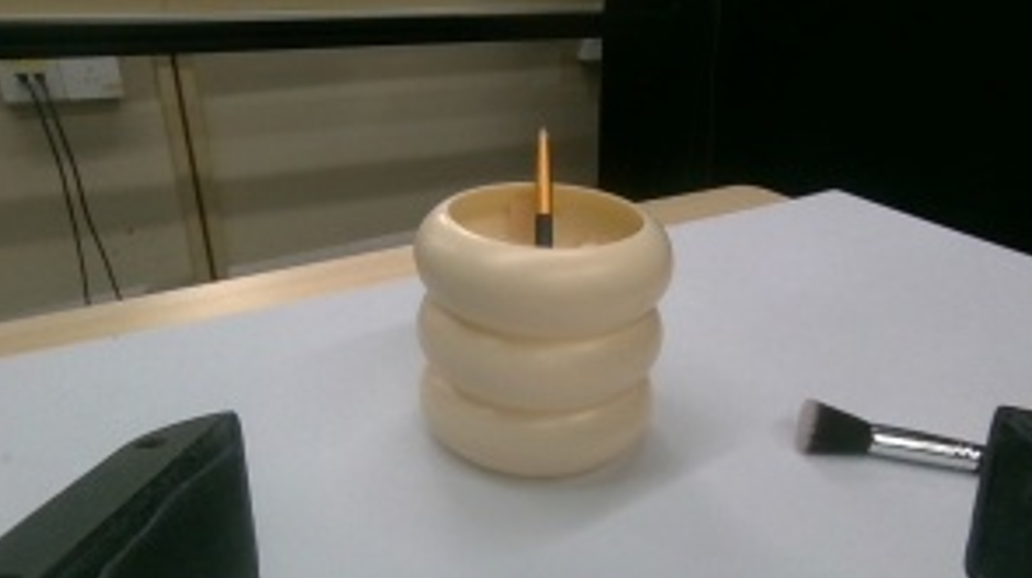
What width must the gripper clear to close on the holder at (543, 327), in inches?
3.8 in.
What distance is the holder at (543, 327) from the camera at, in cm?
27.2 cm.
